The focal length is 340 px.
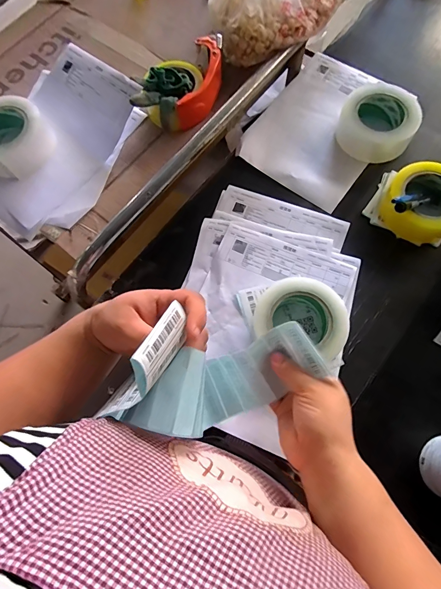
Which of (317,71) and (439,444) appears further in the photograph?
(317,71)

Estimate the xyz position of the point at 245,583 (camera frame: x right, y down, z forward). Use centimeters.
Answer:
(1.4, 16.6, 19.6)

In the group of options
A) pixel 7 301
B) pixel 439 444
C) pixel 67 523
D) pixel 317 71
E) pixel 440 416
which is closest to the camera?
pixel 67 523

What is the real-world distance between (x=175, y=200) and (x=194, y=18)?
1.276 feet

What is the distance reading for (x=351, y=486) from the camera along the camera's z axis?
11.10 inches

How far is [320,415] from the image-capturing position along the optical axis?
0.308m

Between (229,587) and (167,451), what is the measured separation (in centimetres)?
10.8

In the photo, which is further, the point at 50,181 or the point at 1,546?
the point at 50,181

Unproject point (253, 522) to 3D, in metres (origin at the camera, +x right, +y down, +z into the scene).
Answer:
(0.023, 0.156, 0.233)

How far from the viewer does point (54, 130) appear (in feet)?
1.872

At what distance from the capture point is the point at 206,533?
0.215 meters

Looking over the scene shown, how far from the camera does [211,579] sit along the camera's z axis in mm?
193

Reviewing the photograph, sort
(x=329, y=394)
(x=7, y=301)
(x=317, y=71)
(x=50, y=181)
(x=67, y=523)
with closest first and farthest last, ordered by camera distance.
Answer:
(x=67, y=523), (x=329, y=394), (x=50, y=181), (x=317, y=71), (x=7, y=301)

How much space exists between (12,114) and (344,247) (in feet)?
1.936

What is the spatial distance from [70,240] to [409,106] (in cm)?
58.9

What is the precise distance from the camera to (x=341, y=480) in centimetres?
28.8

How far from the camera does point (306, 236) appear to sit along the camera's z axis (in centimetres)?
54.7

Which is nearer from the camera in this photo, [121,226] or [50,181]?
[121,226]

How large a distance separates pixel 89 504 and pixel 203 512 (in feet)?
0.243

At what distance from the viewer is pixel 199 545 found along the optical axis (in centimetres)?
20.7

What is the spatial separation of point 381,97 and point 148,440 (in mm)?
637

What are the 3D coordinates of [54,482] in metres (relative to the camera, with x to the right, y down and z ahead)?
(-0.107, 0.121, 0.219)

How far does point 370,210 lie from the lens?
0.554 metres
